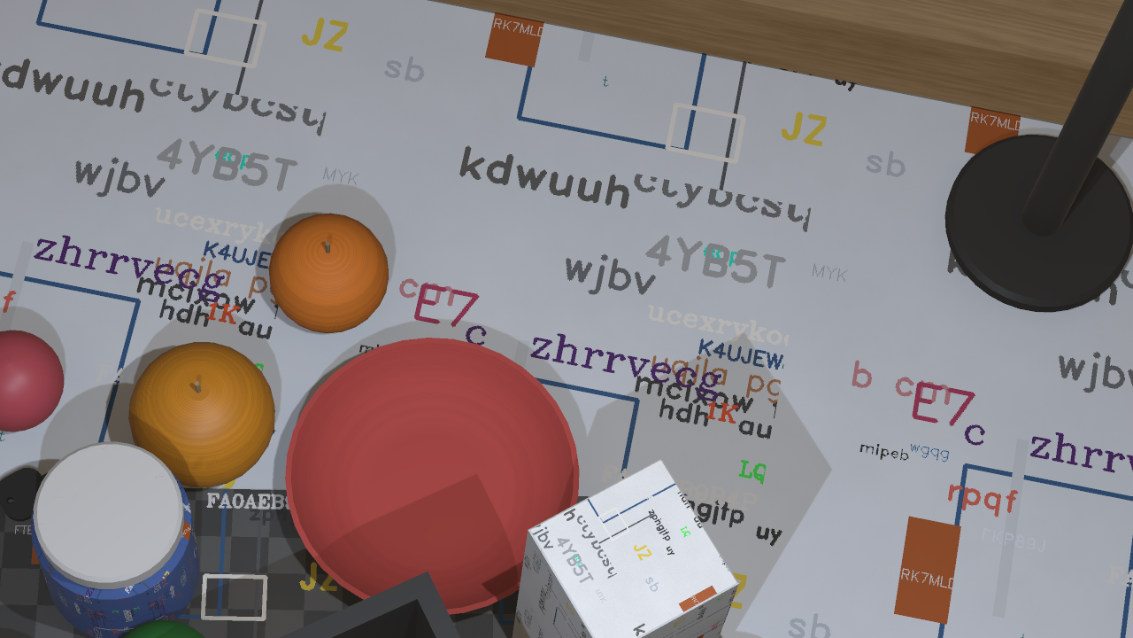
Please give distance of the bowl at (428, 470) from the jar at (115, 539). In meters, please. Number only. Answer: 0.20
So how far away from us is the bowl at (428, 470) in this picture? In meters, please. Number only. Answer: 1.58
Please report the distance between the lens and the jar at (115, 539). In meters, please. Number only. Answer: 1.46
What's the length of the vector from the spot at (1129, 129) to the spot at (624, 27)? In meters, please. Number only. Answer: 0.42
Work out how far the spot at (624, 27) is from the camera's viewpoint. In meters, please. Number only. Answer: 2.45
